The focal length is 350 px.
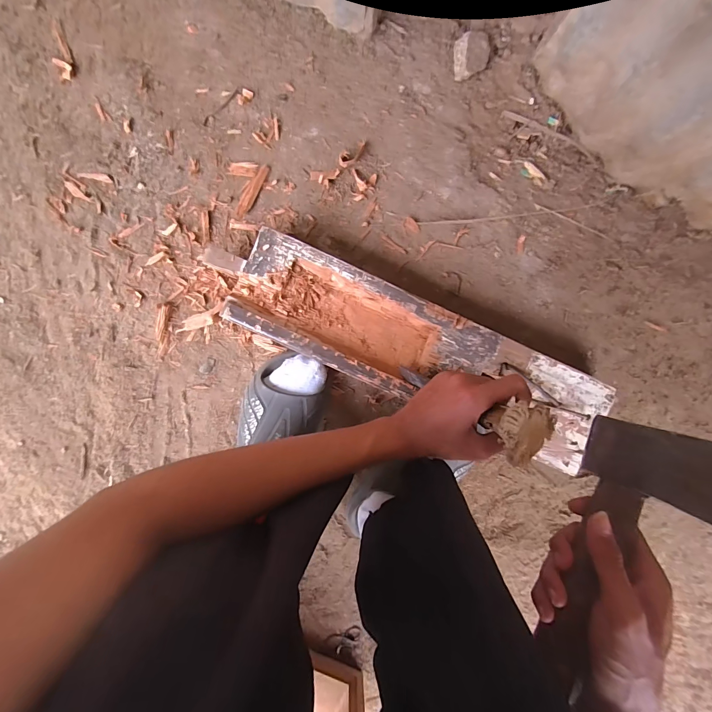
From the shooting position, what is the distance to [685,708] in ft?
1.937

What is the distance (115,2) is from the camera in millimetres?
451

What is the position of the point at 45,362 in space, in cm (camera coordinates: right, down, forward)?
(-47.0, 1.0, 52.3)

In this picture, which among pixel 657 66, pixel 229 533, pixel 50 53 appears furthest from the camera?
pixel 50 53

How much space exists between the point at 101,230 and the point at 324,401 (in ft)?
1.322

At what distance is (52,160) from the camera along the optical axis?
1.575 ft

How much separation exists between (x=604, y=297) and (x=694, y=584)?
0.516 meters

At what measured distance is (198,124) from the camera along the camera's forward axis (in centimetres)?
47.7

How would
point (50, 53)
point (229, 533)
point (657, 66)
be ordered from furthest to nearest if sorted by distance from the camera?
point (50, 53)
point (657, 66)
point (229, 533)

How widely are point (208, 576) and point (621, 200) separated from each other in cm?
69.0

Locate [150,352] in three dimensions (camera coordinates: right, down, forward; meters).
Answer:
(-0.310, -0.005, 0.522)

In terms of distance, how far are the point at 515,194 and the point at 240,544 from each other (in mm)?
558

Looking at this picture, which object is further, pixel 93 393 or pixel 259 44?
pixel 93 393

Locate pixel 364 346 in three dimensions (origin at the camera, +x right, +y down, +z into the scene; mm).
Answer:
(12, -13, 488)

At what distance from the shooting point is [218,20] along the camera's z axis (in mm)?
458

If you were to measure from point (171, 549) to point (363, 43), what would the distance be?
2.032ft

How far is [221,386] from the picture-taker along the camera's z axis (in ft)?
1.753

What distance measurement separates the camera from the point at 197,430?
542 mm

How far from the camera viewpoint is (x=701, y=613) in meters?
0.582

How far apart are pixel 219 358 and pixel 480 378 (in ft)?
1.254

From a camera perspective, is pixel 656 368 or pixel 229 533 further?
pixel 656 368

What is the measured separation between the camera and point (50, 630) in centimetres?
17.9

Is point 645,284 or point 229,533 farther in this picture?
point 645,284
